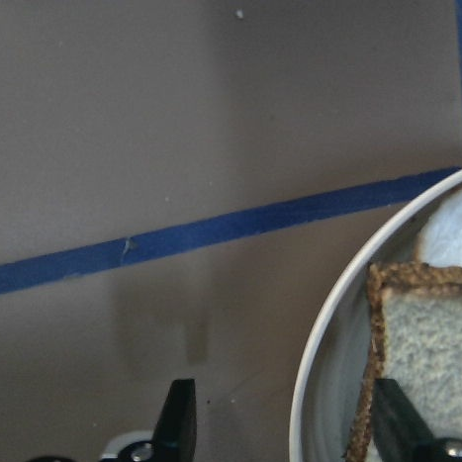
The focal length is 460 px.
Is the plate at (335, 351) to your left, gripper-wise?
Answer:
No
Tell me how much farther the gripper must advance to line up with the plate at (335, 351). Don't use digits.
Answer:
Two centimetres
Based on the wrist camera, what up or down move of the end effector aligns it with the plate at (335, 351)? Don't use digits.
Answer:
Up one centimetre
